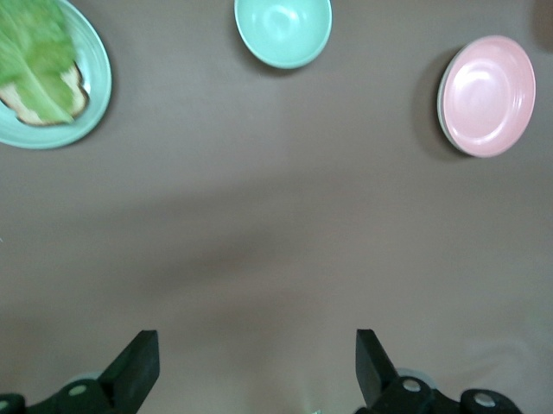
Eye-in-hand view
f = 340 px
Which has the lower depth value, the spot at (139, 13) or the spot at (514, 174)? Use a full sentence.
Of the spot at (139, 13) and the spot at (514, 174), the one in front from the camera's view is the spot at (139, 13).
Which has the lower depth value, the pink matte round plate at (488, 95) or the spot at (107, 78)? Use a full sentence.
Of the pink matte round plate at (488, 95) and the spot at (107, 78), the one in front from the camera's view is the spot at (107, 78).
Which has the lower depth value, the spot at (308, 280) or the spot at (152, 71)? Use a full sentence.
Of the spot at (308, 280) and the spot at (152, 71), the one in front from the camera's view is the spot at (152, 71).
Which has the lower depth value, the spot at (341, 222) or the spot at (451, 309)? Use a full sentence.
Of the spot at (341, 222) and the spot at (451, 309), the one in front from the camera's view is the spot at (341, 222).
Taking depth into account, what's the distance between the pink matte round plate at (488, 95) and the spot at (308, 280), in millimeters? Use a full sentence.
The actual distance between the pink matte round plate at (488, 95) and the spot at (308, 280) is close to 470 millimeters.
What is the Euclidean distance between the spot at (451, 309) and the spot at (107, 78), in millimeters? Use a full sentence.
The vector from the spot at (451, 309) to the spot at (107, 78) has a length of 757 millimeters.
